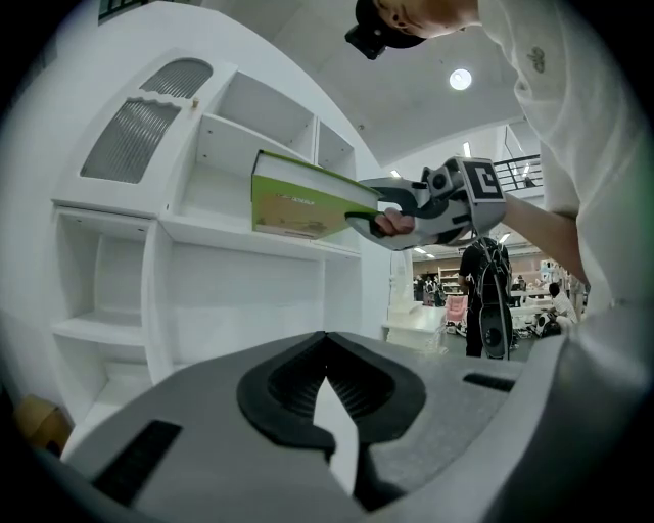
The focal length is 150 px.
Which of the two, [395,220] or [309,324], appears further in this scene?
[309,324]

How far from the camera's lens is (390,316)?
4.383ft

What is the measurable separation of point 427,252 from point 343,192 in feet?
20.955

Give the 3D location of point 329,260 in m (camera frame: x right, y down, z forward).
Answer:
(0.014, 0.009, 0.810)

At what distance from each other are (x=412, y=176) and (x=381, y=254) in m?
4.543

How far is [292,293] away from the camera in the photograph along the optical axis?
704 mm

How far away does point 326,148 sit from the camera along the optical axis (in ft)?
2.459

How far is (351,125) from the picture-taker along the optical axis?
4.215 feet

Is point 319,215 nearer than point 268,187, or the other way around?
point 268,187

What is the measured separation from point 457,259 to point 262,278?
6.779 m

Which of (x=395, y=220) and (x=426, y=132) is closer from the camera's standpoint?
(x=395, y=220)

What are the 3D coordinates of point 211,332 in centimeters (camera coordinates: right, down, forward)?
(-41.5, 26.3, 44.6)

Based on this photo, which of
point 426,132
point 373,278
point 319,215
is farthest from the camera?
point 426,132

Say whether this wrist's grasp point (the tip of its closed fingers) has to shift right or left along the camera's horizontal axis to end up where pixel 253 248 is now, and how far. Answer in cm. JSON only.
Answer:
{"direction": "left", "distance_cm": 26.8}

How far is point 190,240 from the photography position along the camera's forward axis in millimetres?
397

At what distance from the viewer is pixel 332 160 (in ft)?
2.776

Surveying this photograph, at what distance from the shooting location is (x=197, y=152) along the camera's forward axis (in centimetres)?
38.4

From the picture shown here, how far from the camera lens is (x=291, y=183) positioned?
0.446ft

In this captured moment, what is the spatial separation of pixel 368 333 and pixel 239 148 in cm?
129.0

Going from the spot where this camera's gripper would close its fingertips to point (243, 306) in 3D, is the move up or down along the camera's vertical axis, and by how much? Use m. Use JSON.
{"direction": "down", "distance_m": 0.133}

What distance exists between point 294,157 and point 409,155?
16.017 feet

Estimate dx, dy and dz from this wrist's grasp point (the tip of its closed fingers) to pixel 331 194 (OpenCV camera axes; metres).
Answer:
(-0.003, -0.121, 0.045)

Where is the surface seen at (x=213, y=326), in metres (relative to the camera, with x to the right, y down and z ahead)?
(-0.409, 0.242, 0.456)

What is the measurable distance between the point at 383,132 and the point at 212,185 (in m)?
4.783

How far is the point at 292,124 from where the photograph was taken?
598mm

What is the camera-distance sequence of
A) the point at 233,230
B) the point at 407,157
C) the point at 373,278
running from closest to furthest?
the point at 233,230
the point at 373,278
the point at 407,157

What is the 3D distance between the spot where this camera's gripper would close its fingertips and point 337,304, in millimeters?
666
